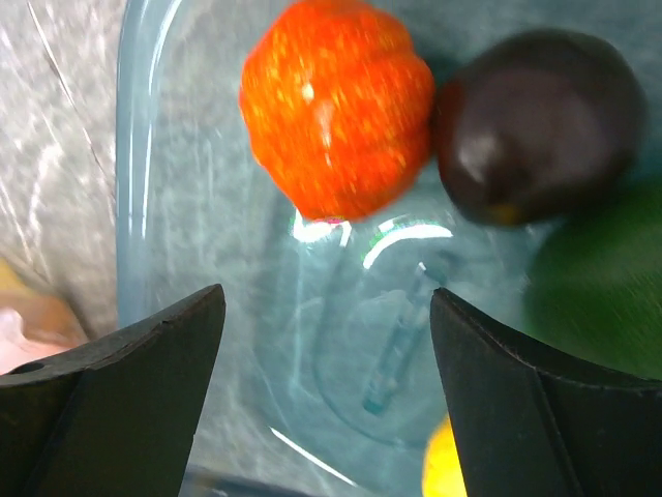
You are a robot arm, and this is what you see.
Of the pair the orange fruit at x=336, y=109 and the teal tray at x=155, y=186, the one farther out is the teal tray.
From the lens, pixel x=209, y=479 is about 39.4 cm away.
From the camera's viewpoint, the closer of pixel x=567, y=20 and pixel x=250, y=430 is pixel x=567, y=20.
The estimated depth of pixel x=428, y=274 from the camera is 20.8 cm.
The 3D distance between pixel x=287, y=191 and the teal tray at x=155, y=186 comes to 14.8 cm.
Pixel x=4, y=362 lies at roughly 26.1 cm from the camera.
